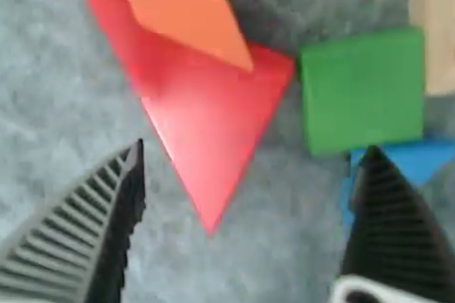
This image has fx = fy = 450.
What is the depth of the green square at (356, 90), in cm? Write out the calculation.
True size: about 3.7 cm
Opposite edges: (302, 99), (424, 81)
Apparent size = sqrt((424 - 302)^2 + (99 - 81)^2) = 123 px
Depth = focal length * true size / apparent size = 450 * 3.7 / 123 = 13.5 cm
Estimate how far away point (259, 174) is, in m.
0.160
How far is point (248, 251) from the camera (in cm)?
17.2
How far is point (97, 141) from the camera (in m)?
0.156
